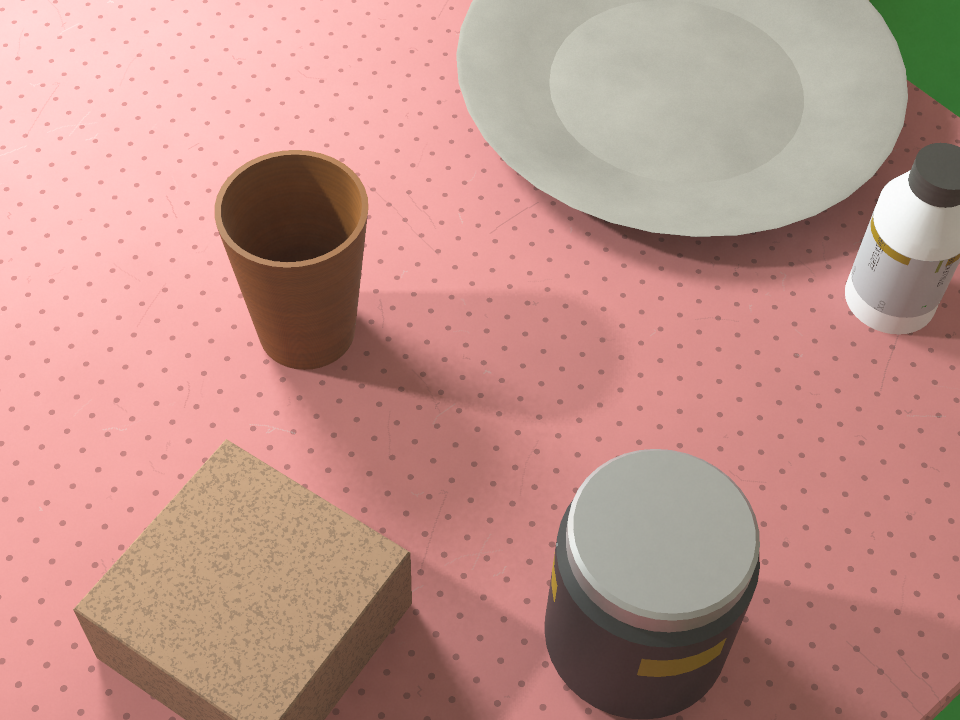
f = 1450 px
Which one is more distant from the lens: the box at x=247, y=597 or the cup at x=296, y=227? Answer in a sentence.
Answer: The cup is further.
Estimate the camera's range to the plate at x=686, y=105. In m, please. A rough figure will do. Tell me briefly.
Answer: Roughly 0.85 meters from the viewpoint.
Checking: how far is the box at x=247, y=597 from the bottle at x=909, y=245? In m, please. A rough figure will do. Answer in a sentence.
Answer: The distance is about 0.36 meters.
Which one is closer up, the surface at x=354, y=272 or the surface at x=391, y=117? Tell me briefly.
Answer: the surface at x=354, y=272
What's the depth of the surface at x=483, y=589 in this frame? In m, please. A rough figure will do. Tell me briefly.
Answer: Depth: 0.67 meters.
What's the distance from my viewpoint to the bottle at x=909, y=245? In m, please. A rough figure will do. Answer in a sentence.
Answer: That's 0.71 meters.
